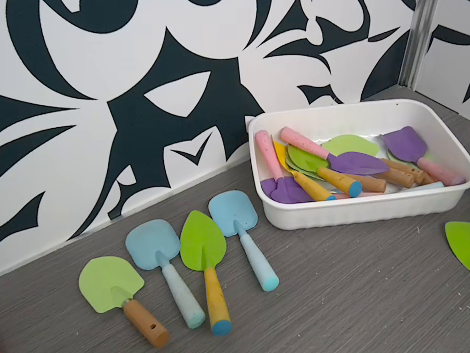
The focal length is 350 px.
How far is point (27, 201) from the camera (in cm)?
52.4
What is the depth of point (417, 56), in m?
0.868
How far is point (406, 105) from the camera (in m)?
0.684
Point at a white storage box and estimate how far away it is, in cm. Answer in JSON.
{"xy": [370, 119], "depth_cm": 70.8}
